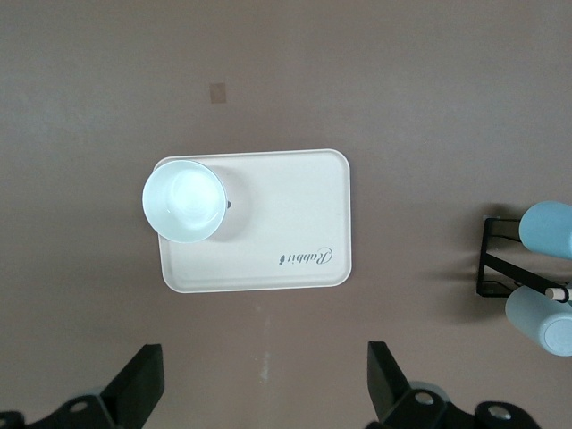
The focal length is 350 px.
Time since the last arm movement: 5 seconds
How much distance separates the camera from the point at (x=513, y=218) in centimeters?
The point at (x=513, y=218) sits about 56.1 cm away.
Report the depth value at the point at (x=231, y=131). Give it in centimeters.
53.8 cm.
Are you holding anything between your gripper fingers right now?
No, there is nothing between the gripper fingers.
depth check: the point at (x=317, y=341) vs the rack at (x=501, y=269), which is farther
I'd go with the point at (x=317, y=341).
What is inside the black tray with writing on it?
The tray with writing on it is white, not black, and it has a white cup or bowl on it.
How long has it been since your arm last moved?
It has been 5 seconds since my arm last moved.
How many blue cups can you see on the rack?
Two blue cups.
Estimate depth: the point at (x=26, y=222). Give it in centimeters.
Close to 55.8 cm.
